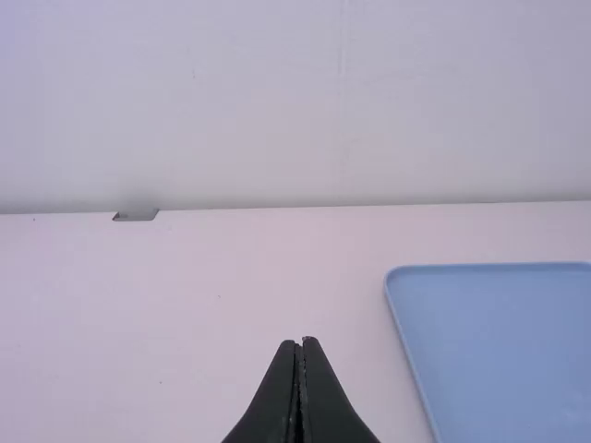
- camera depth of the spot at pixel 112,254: 48cm.
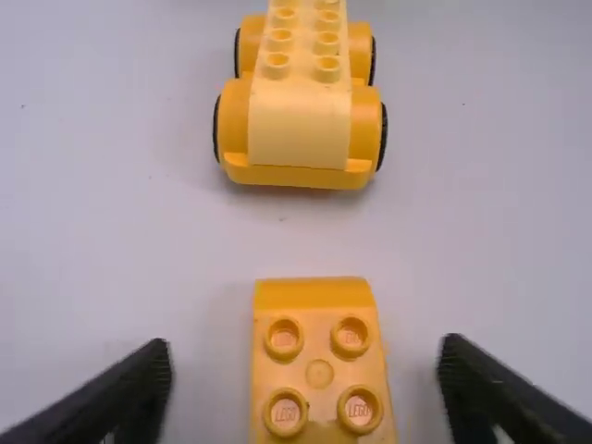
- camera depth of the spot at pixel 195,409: 10cm.
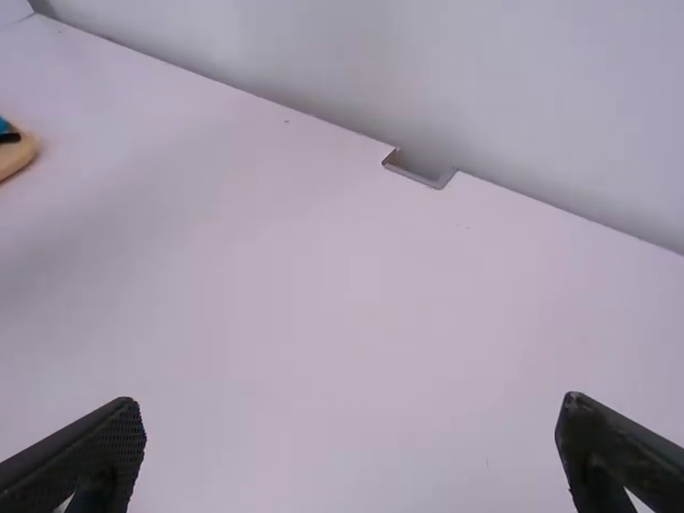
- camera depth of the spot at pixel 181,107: 50cm.
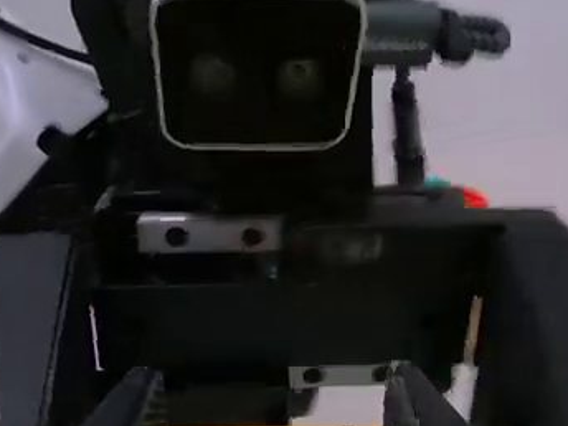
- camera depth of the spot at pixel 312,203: 17cm.
